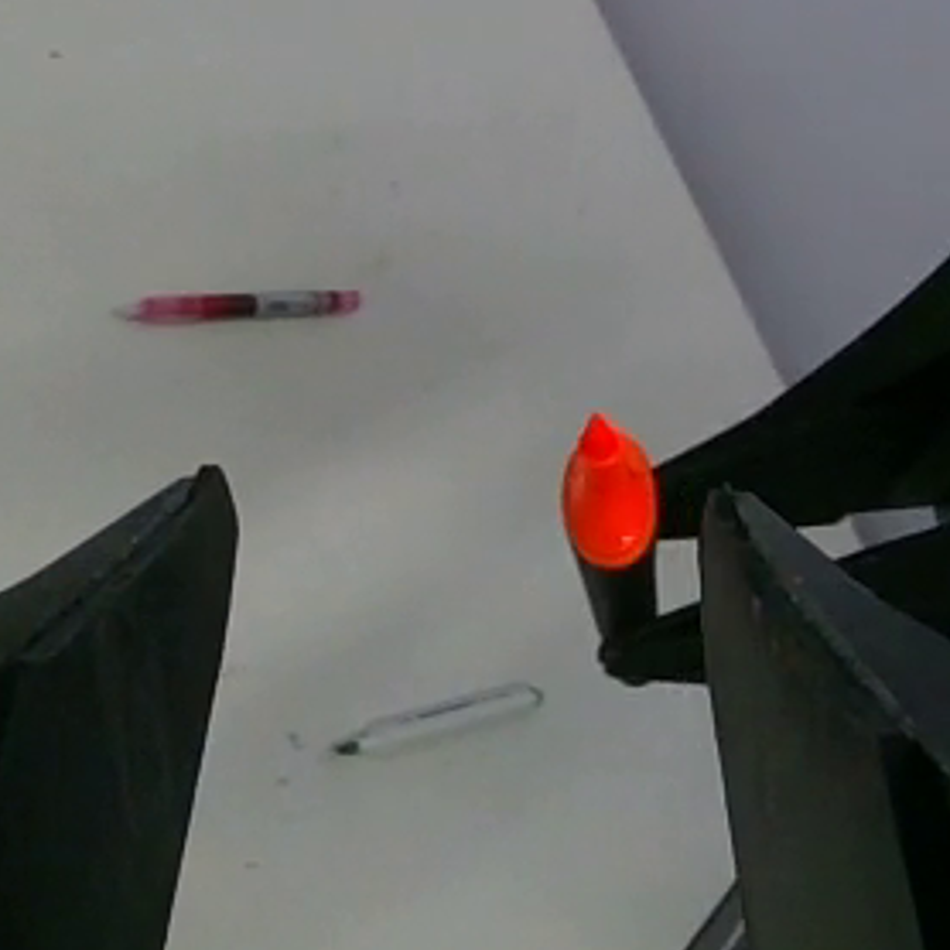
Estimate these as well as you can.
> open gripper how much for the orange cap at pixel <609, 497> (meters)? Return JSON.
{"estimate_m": 0.016}
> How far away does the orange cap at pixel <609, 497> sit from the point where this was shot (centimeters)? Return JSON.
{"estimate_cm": 23.2}
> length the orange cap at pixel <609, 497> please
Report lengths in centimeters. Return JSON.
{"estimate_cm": 2.6}
